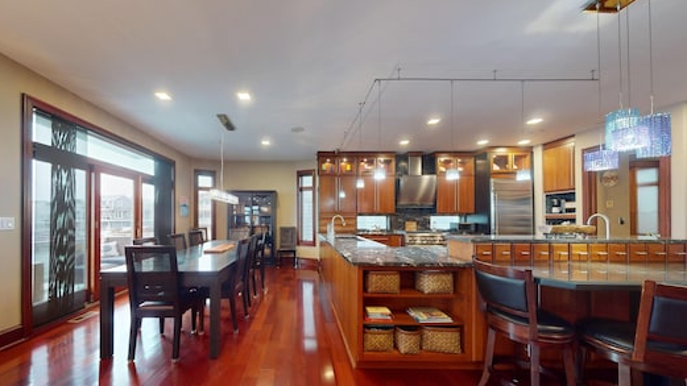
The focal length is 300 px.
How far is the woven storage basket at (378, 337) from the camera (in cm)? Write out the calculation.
Opposite edges: (363, 338), (394, 338)
Real size ≈ 24.9 cm
Apparent size = 394 − 363 = 31 px
Depth = focal length × real size ÷ apparent size = 300 × 24.9 ÷ 31 = 241.0 cm
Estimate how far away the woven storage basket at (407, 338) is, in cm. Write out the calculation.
Opposite edges: (407, 325), (407, 354)
Real size ≈ 22.2 cm
Apparent size = 354 − 325 = 29 px
Depth = focal length × real size ÷ apparent size = 300 × 22.2 ÷ 29 = 229.7 cm
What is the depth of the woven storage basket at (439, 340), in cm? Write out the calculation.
Opposite edges: (421, 339), (461, 340)
Real size ≈ 31.3 cm
Apparent size = √((461 − 421)² + (340 − 339)²) = 40 px
Depth = focal length × real size ÷ apparent size = 300 × 31.3 ÷ 40 = 234.8 cm
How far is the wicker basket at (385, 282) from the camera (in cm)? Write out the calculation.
Opposite edges: (365, 282), (400, 282)
Real size ≈ 28.3 cm
Apparent size = 400 − 365 = 35 px
Depth = focal length × real size ÷ apparent size = 300 × 28.3 ÷ 35 = 242.6 cm
